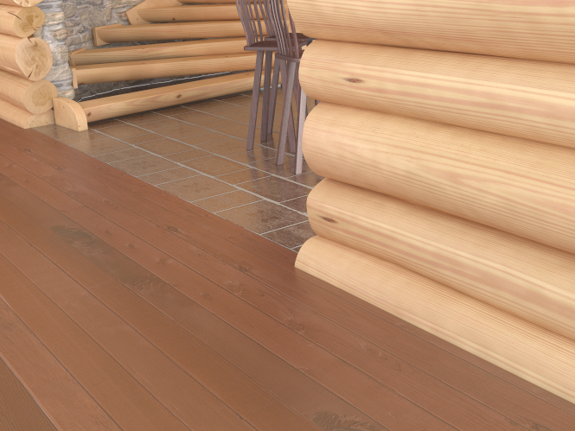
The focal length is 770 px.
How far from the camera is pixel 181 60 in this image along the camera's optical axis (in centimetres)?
862

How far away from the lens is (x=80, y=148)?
671 centimetres

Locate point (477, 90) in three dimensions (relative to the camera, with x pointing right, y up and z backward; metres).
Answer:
(0.73, 0.48, -3.04)

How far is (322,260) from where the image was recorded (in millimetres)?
3997

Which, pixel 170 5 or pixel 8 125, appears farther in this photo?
pixel 170 5

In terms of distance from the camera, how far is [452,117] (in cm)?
320

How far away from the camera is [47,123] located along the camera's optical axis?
7690 mm

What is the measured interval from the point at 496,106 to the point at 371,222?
0.93m

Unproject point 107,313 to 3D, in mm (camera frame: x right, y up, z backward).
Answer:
(-873, -475, -3661)

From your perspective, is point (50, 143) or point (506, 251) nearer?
point (506, 251)

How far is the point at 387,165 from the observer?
137 inches

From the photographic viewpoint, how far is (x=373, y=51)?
3537 millimetres

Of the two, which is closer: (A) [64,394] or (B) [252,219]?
(A) [64,394]

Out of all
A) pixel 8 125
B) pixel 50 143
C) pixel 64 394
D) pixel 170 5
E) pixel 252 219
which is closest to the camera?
pixel 64 394

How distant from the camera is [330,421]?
280 cm

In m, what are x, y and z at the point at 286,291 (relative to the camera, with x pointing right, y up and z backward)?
(-0.01, -0.38, -3.85)

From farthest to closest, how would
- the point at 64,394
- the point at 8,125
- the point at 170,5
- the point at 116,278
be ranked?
the point at 170,5 > the point at 8,125 > the point at 116,278 > the point at 64,394

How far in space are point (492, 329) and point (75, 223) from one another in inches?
111

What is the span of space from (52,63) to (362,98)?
15.9ft

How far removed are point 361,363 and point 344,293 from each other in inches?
26.4

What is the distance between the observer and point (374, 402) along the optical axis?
9.55 ft

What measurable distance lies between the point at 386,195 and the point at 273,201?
1.51m

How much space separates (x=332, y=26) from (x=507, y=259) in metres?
1.35
